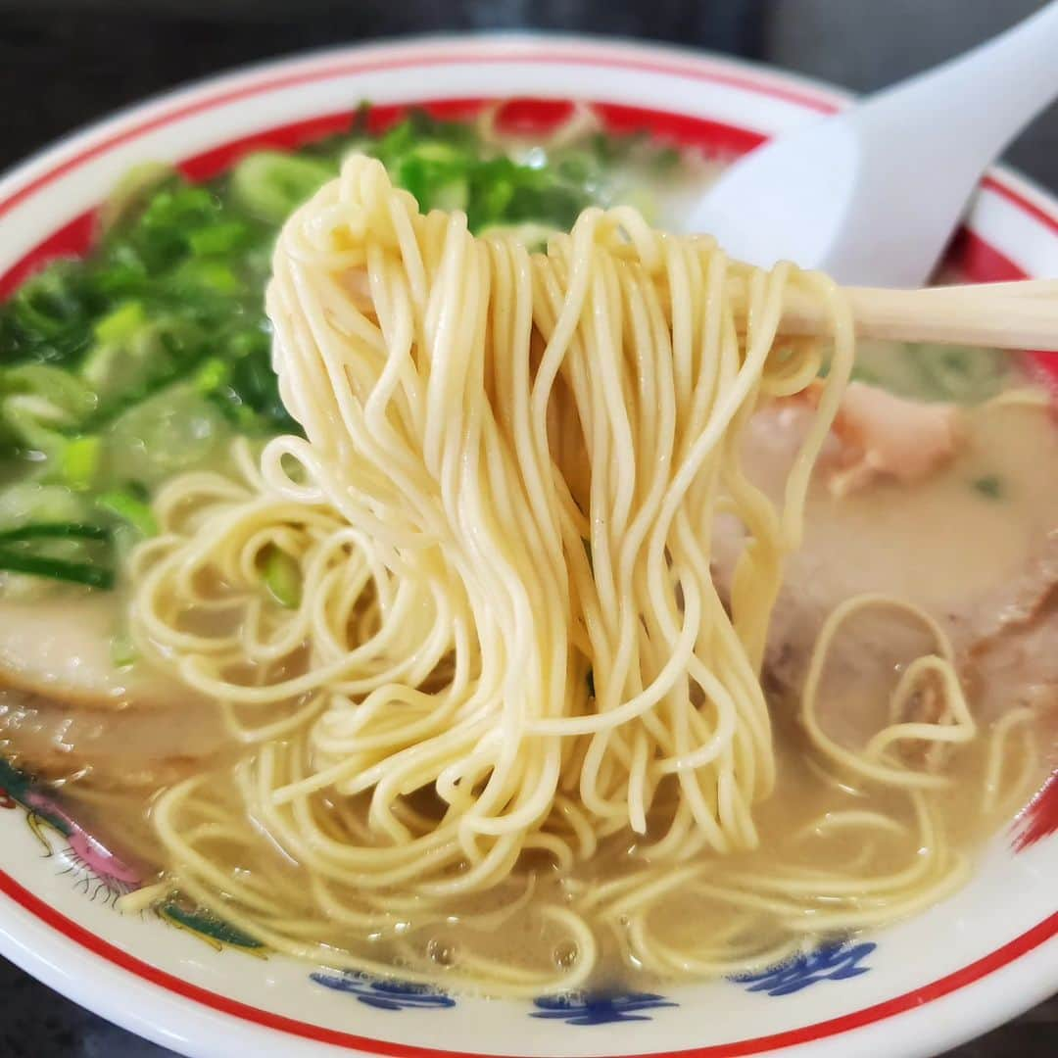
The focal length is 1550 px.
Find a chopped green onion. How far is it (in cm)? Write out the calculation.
Pixel: (277, 182)
Edges: (232, 192), (336, 170)
Span in pixels = √((336 − 232)² + (192 − 170)²) = 106 px
True span ≈ 2.0 cm
Depth = focal length × true span ÷ span in pixels = 1550 × 2.0 ÷ 106 = 29.2 cm
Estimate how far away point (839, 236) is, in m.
0.27
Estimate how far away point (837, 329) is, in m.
0.18
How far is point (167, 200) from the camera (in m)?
0.28
